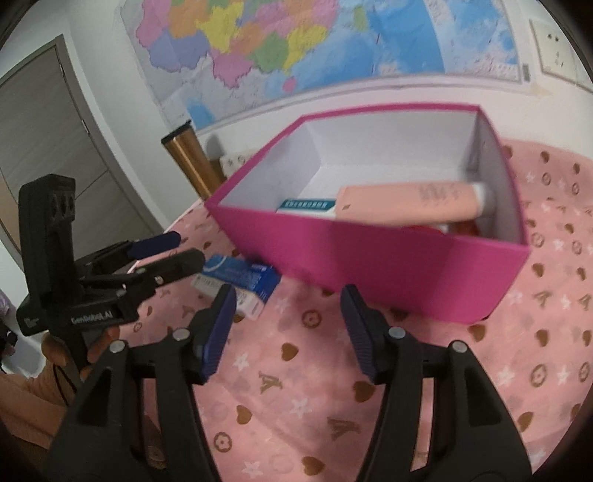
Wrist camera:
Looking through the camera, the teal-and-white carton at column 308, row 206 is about 12.3 in away.
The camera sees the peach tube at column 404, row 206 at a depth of 7.5 in.
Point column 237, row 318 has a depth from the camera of 9.6 in.
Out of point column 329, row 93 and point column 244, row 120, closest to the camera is point column 329, row 93.
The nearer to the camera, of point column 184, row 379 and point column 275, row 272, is point column 184, row 379.
